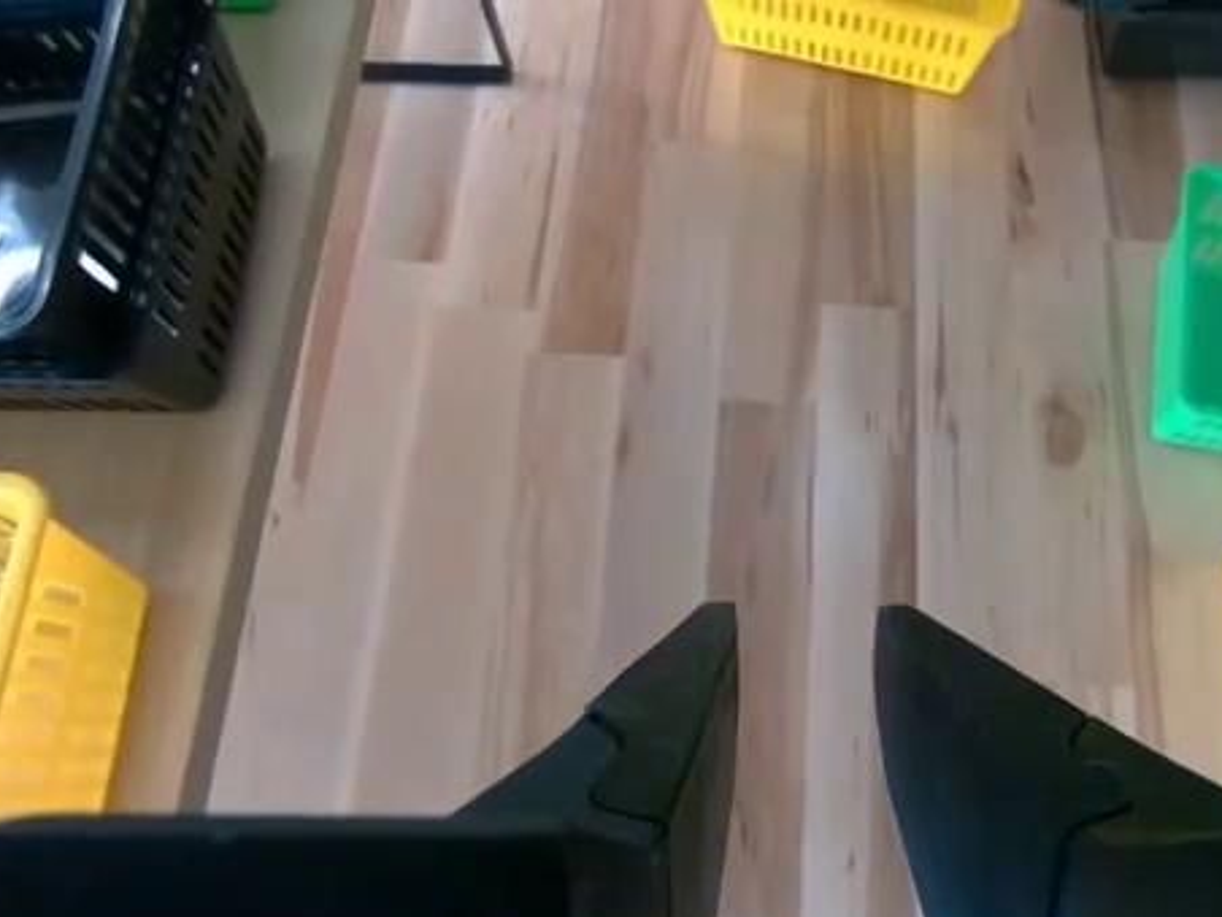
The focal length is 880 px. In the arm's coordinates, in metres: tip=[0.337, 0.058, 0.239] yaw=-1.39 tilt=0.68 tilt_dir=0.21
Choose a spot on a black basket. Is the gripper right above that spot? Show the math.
Black basket: at (66, 179)
Where the gripper would land: (787, 749)
Gap right in the image ≈ -0.148 m
Gap up in the image ≈ 0.100 m
Image right, in the arm's axes = (cos(yaw), sin(yaw)) = (cos(-1.39), sin(-1.39)) = (0.180, -0.984)
Image up, in the arm's axes = (-sin(yaw), cos(yaw)) = (0.984, 0.180)
Move = gap right · image right + gap up · image up = -0.148 · (0.180, -0.984) + 0.100 · (0.984, 0.180) = (0.072, 0.164) m
Target = tip + move = (0.337, 0.058) + (0.072, 0.164) = (0.409, 0.222) m
Distance to move = √(0.072² + 0.164²) = 0.179 m
Lined up (within 0.02 m)? 0.179 ≥ 0.02, so no
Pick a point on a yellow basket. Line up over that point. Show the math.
Yellow basket: at (912, 41)
Where the gripper would land: (787, 749)
Gap right in the image ≈ 0.065 m
Gap up in the image ≈ 0.322 m
Image right, in the arm's axes = (cos(yaw), sin(yaw)) = (cos(-1.39), sin(-1.39)) = (0.180, -0.984)
Image up, in the arm's axes = (-sin(yaw), cos(yaw)) = (0.984, 0.180)
Move = gap right · image right + gap up · image up = 0.065 · (0.180, -0.984) + 0.322 · (0.984, 0.180) = (0.329, -0.006) m
Target = tip + move = (0.337, 0.058) + (0.329, -0.006) = (0.666, 0.052) m
Distance to move = √(0.329² + (-0.006)²) = 0.329 m
Lined up before moving (within 0.02 m)? 0.329 ≥ 0.02, so no
